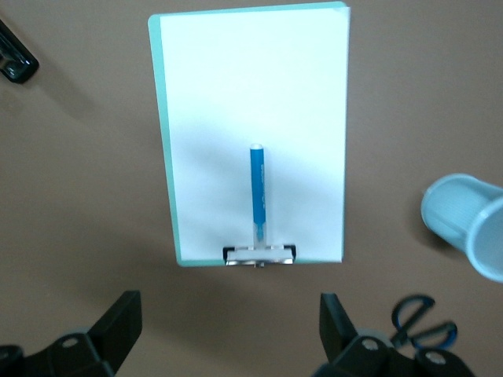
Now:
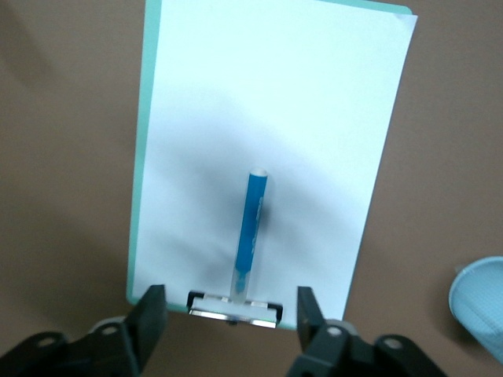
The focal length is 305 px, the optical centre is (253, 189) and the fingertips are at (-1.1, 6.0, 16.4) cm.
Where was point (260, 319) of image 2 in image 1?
[280, 258]
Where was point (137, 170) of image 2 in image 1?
[167, 163]
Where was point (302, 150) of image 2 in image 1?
[285, 123]
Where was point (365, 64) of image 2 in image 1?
[319, 49]
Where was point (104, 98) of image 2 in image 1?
[133, 116]
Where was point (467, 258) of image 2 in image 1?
[428, 181]
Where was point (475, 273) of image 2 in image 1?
[438, 192]
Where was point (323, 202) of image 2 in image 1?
[309, 160]
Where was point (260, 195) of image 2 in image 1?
[261, 163]
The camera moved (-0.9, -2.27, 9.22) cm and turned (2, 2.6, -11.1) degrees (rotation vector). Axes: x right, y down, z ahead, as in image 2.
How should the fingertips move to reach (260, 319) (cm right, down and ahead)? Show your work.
In image 1: (280, 258)
Lens distortion: small
Without the rotation = (280, 258) rotated by (-2, -2.6, 11.1) degrees = (251, 272)
Shift in y = 272 - 319 = -47 px
Pixels from centre = 272 - 189 = 83 px
Depth = (focal length * move down - pixels from centre * move ahead) / shift = (305 * (-2.27) - 83 * 9.22) / (-47) = (-692.35 - 765.26) / (-47) = -1457.61 / (-47) = 31.0 cm
Right of the camera = (x - centre x) * depth / focal length = (260 - 253) * 31.0 / 305 = 0.7 cm
Down from the camera = (y - centre y) * depth / focal length = (319 - 189) * 31.0 / 305 = 13.2 cm
Offset = (right, down, depth) - fingertips = (0.7, 13.2, 31.0) - (-1.1, 6.0, 16.4) = (1.8, 7.2, 14.6) cm
Between the fingers? no
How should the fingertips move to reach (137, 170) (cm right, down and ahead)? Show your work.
In image 1: (167, 163)
Lens distortion: small
Without the rotation = (167, 163) rotated by (-2, -2.6, 11.1) degrees = (158, 156)
Shift in x = 158 - 137 = 21 px
Pixels from centre = 158 - 253 = -95 px
Depth = (focal length * move right - pixels from centre * move ahead) / shift = (305 * (-0.9) - (-95) * 9.22) / 21 = (-274.5 - (-875.9)) / 21 = 601.4 / 21 = 28.6 cm
Right of the camera = (x - centre x) * depth / focal length = (137 - 253) * 28.6 / 305 = -10.9 cm
Down from the camera = (y - centre y) * depth / focal length = (170 - 189) * 28.6 / 305 = -1.8 cm
Offset = (right, down, depth) - fingertips = (-10.9, -1.8, 28.6) - (-1.1, 6.0, 16.4) = (-9.8, -7.8, 12.2) cm
Between the fingers? no
